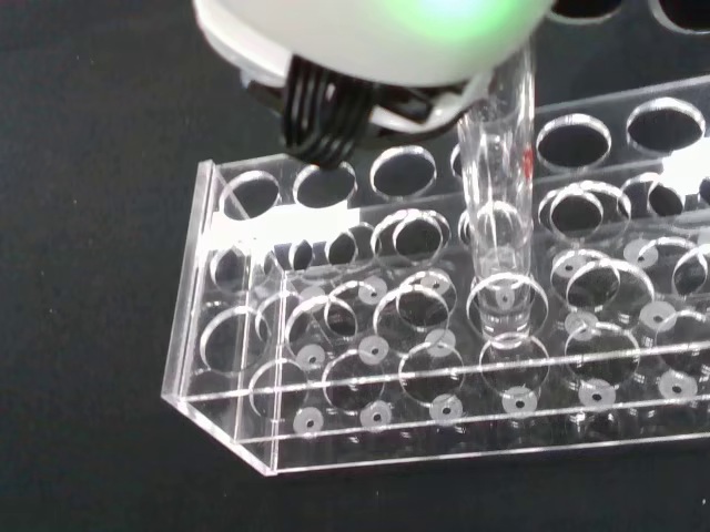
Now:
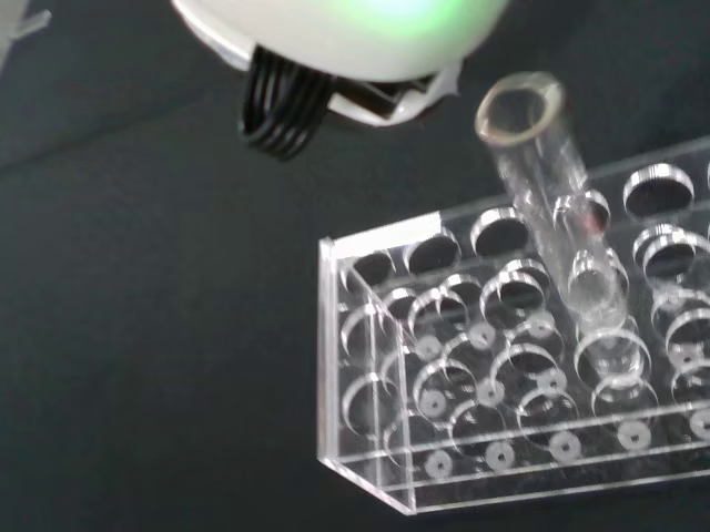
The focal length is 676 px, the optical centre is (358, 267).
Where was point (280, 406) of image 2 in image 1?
[138, 350]
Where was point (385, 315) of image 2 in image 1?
[267, 253]
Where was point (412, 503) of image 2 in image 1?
[273, 462]
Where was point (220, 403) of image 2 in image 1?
[68, 343]
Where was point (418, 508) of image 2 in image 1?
[280, 468]
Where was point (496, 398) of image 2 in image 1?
[379, 356]
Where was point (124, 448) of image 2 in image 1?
out of view
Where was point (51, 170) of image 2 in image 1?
out of view
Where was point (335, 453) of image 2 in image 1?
[183, 392]
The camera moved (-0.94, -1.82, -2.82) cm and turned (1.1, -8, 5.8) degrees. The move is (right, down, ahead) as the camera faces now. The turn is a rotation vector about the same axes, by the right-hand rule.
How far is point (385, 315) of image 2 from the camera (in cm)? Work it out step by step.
In image 1: (267, 253)
Lens distortion: small
With the camera's turn undone = (267, 253) rotated by (-1.1, 8, -5.8) degrees = (361, 270)
Parallax in y = 270 − 315 = -45 px
Pixels from centre = 270 − 267 = 3 px
Depth = (focal length × move down − pixels from centre × move ahead) ÷ parallax = (676 × (-1.82) − 3 × (-2.82)) ÷ (-45) = (-1230.32 − (-8.46)) ÷ (-45) = -1221.86 ÷ (-45) = 27.2 cm
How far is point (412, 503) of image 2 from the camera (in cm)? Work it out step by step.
In image 1: (273, 462)
Lens distortion: small
With the camera's turn undone = (273, 462) rotated by (-1.1, 8, -5.8) degrees = (388, 478)
Parallax in y = 478 − 503 = -25 px
Pixels from centre = 478 − 267 = 211 px
Depth = (focal length × move down − pixels from centre × move ahead) ÷ parallax = (676 × (-1.82) − 211 × (-2.82)) ÷ (-25) = (-1230.32 − (-595.02)) ÷ (-25) = -635.3 ÷ (-25) = 25.4 cm
